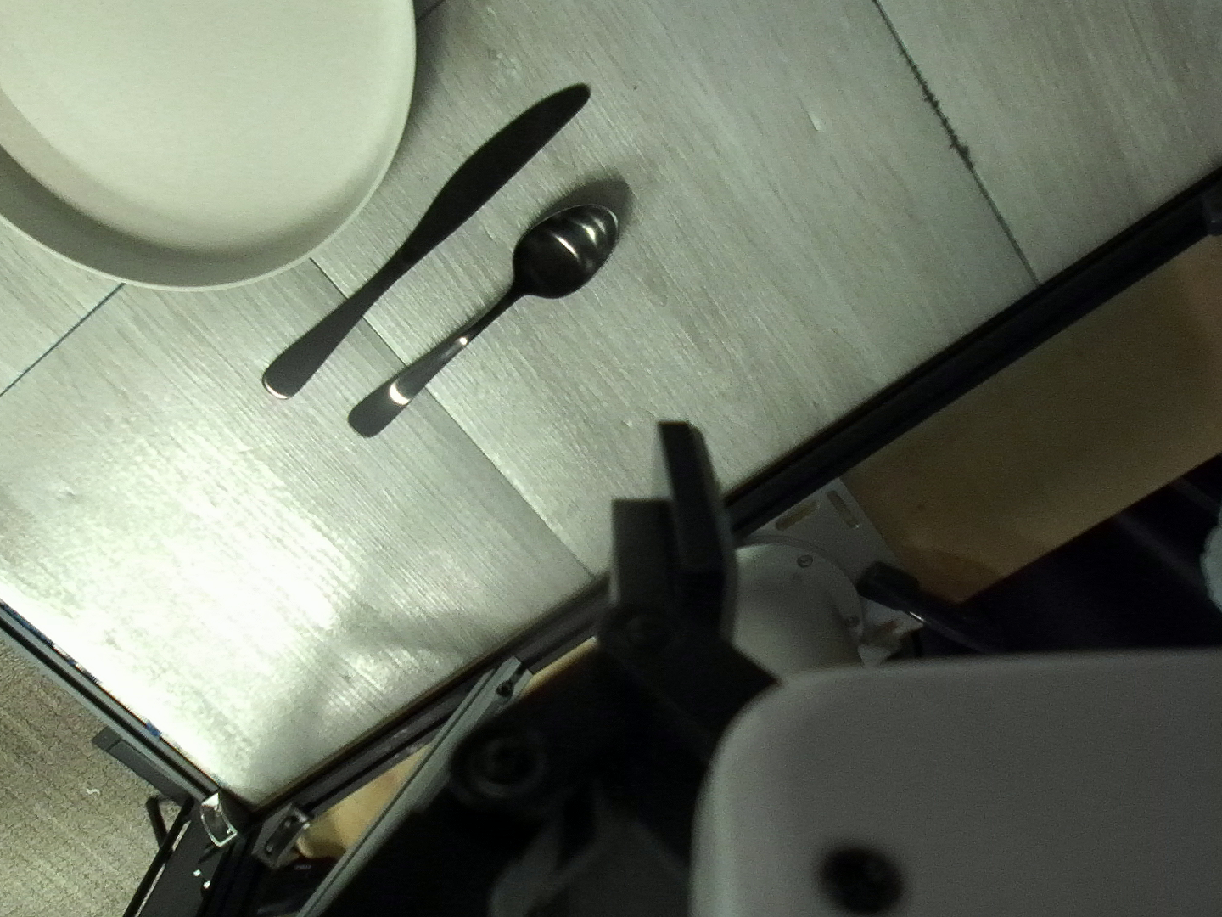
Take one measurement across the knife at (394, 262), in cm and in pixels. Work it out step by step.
True size: about 23.7 cm
Edge pixels: (268, 389), (572, 86)
Size in pixels = sqrt((572 - 268)^2 + (389 - 86)^2) = 429 px
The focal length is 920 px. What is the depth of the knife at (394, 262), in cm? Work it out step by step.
Depth = focal length * true size / size in pixels = 920 * 23.7 / 429 = 50.8 cm
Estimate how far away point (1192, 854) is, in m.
0.068
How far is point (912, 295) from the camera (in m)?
0.511
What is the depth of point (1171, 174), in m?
0.486
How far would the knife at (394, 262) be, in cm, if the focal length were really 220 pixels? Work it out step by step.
Depth = focal length * true size / size in pixels = 220 * 23.7 / 429 = 12.2 cm
